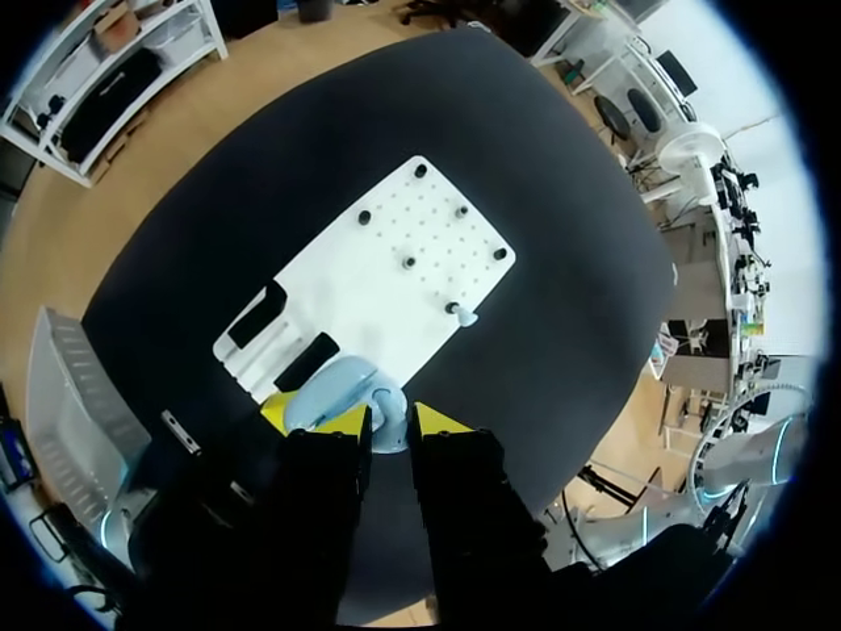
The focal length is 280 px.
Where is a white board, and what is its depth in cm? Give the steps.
Location: (351, 289)
Edge pixels: (307, 246), (424, 363)
Apparent size = √((424 - 307)² + (363 - 246)²) = 165 px
True size ≈ 15.8 cm
Depth = focal length × true size / apparent size = 280 × 15.8 / 165 = 26.8 cm
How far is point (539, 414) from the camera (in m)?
0.29
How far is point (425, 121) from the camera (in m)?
0.28
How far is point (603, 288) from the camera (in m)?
0.32
